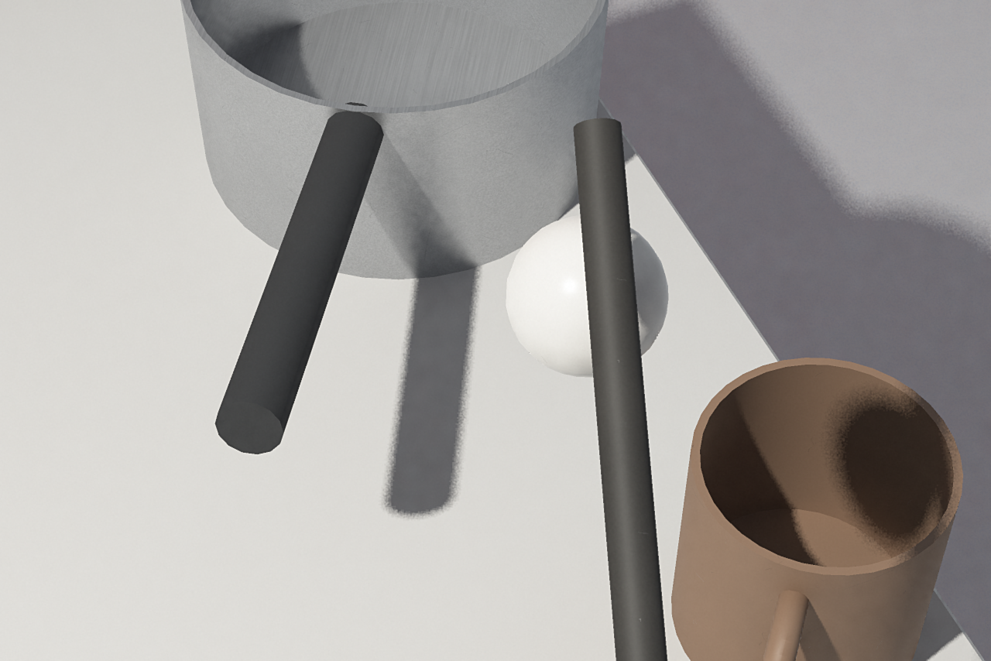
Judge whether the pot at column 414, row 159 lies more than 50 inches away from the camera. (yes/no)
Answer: No.
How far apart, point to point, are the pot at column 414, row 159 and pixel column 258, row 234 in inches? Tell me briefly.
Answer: roughly 3.8 inches
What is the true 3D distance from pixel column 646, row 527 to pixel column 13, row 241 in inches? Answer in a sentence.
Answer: It comes to 19.1 inches.
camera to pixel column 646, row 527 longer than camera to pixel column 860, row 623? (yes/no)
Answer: No.
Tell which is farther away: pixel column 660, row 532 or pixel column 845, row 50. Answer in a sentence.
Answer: I think pixel column 845, row 50.
